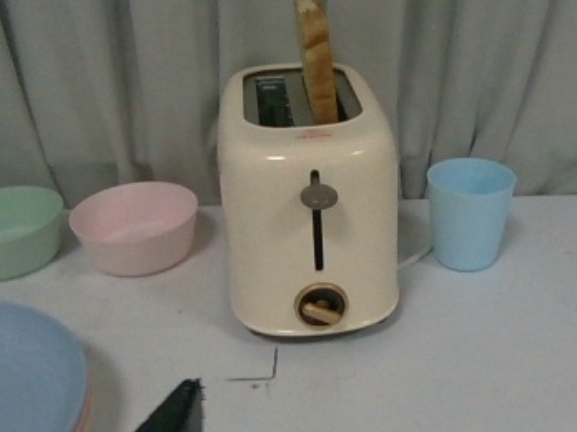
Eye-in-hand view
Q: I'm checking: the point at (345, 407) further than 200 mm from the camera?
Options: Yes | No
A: Yes
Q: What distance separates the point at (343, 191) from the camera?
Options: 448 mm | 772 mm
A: 448 mm
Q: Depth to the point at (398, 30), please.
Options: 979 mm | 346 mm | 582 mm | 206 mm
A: 582 mm
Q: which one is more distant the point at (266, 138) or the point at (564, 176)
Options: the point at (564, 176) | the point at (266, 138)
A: the point at (564, 176)
